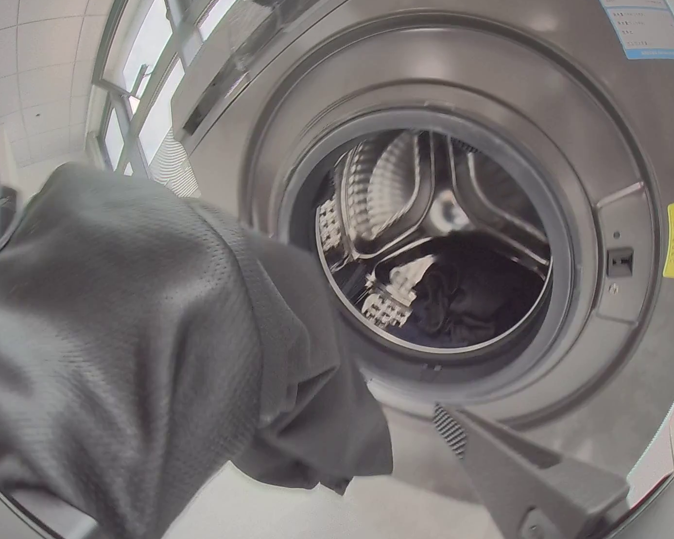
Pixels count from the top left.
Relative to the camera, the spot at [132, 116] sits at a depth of 1.742 m.
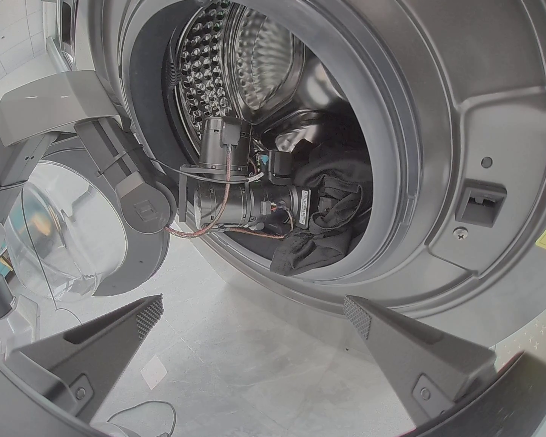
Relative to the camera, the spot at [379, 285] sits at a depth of 0.162 m.
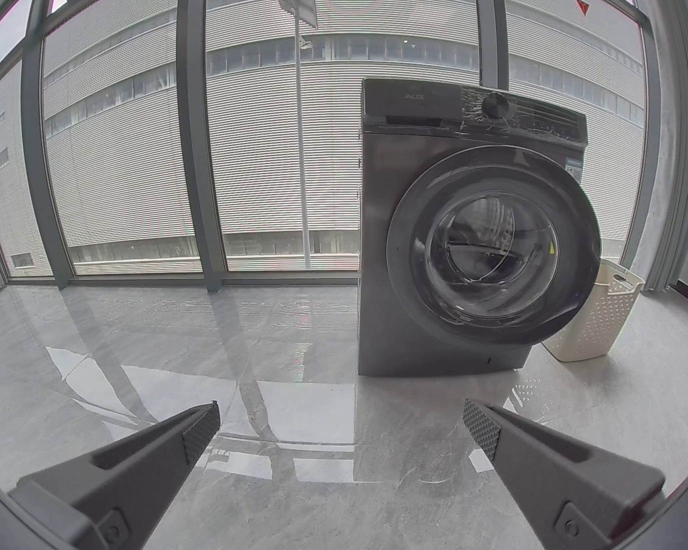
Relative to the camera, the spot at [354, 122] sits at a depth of 1.153 m.
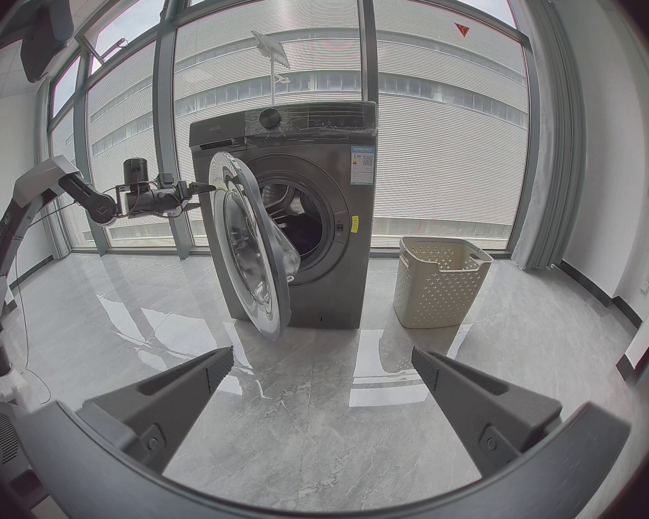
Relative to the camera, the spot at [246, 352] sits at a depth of 0.697 m.
